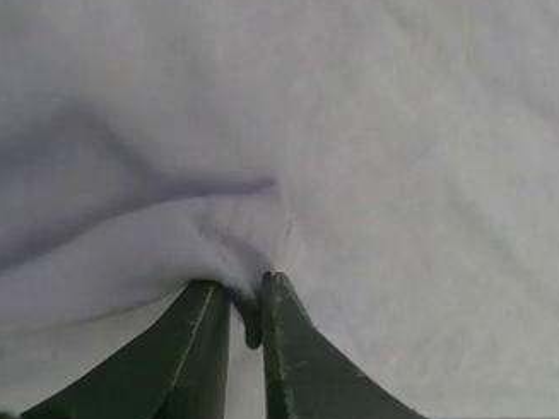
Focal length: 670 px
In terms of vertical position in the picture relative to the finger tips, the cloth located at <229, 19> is further up.
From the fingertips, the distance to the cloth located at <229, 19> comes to 6.3 centimetres.
